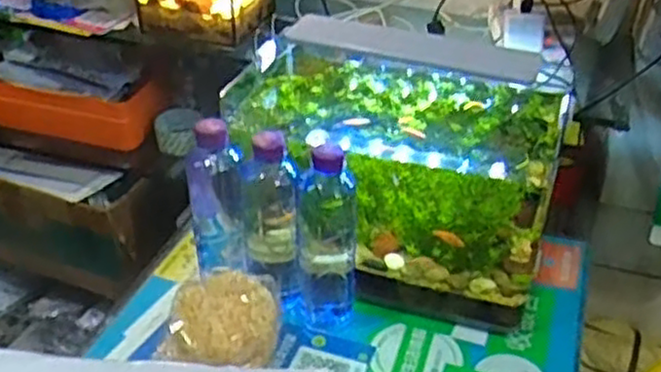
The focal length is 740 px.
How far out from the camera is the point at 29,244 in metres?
1.47

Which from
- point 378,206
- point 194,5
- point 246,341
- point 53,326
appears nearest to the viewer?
point 246,341

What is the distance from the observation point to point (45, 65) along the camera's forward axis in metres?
1.33

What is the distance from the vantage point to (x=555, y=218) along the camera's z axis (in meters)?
1.07

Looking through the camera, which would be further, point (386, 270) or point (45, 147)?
point (45, 147)

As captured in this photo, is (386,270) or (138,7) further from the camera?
(138,7)

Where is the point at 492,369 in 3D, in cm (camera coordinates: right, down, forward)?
(17.5, 19.8, 79.5)

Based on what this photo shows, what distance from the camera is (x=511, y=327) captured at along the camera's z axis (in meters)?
0.83

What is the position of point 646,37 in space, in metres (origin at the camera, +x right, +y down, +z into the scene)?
(0.433, -0.203, 1.014)

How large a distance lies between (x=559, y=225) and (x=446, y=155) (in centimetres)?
30.2

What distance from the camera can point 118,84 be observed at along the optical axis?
4.367ft

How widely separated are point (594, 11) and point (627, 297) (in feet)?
1.51

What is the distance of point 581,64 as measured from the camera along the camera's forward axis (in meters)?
1.12

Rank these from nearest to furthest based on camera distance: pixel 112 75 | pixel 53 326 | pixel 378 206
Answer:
pixel 378 206 < pixel 112 75 < pixel 53 326

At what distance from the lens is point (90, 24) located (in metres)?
1.11

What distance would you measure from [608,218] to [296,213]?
62.7 centimetres

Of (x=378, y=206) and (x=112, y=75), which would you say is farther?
(x=112, y=75)

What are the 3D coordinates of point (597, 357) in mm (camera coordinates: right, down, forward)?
(448, 289, 1233)

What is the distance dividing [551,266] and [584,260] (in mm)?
55

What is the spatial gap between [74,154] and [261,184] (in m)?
0.72

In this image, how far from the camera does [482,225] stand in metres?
0.78

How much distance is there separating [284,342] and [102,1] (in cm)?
63.9

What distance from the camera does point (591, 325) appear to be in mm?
1244
